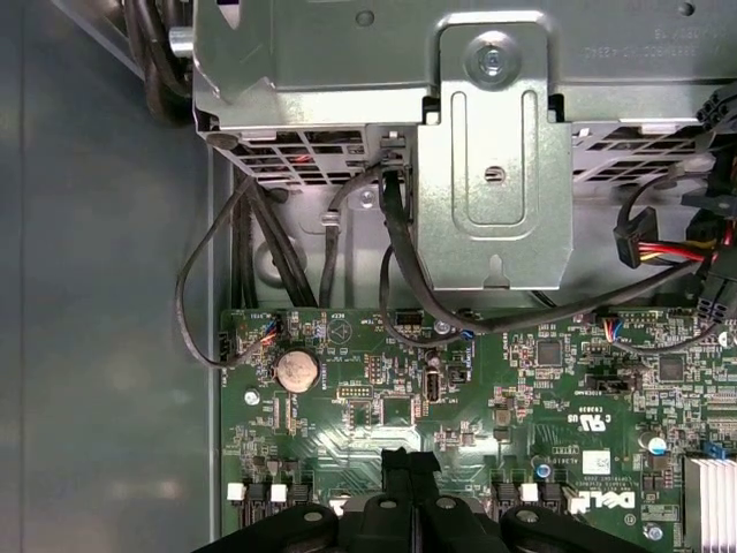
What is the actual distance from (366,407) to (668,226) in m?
0.179

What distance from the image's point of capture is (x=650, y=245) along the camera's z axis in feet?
0.594

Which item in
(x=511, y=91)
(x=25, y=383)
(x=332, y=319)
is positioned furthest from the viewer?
(x=332, y=319)

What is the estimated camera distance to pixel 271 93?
0.147 meters

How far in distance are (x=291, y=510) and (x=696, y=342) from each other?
0.659ft

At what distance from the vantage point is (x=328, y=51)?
145 mm

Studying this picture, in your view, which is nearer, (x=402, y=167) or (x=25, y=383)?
(x=25, y=383)

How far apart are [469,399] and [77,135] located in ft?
0.624

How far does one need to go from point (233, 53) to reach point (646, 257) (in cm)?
17.4

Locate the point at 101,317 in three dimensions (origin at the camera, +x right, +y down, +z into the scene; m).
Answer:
(-0.083, 0.011, 0.141)

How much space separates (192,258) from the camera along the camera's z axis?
194mm

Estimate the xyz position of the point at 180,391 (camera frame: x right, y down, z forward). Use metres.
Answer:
(-0.080, 0.046, 0.193)

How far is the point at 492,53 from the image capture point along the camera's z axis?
142 mm

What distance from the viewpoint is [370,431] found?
224 millimetres

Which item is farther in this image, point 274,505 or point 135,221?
point 274,505

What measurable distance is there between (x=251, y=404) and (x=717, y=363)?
0.747 feet

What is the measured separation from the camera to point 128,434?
0.505 feet

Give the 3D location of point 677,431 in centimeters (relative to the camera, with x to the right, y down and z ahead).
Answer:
(14.9, 7.2, 21.7)

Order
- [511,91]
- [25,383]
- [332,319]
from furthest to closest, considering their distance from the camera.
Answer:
[332,319] > [511,91] > [25,383]

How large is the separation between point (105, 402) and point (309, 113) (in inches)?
4.42

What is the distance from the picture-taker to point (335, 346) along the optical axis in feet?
0.741

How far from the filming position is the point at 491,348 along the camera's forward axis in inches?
8.75

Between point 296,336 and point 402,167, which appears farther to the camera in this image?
point 296,336
